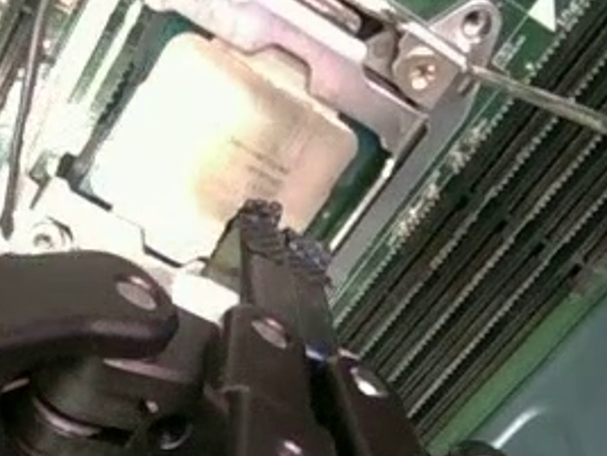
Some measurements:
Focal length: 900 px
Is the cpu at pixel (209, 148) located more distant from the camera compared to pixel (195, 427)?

yes

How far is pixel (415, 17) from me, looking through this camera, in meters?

It's 0.180 meters away.

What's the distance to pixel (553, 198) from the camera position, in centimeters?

Approximately 19.7 centimeters.

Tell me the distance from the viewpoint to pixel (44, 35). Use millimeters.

Approximately 174 millimeters.

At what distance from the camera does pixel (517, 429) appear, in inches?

8.4 inches from the camera.

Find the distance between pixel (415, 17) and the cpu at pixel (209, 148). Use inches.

approx 1.8 inches

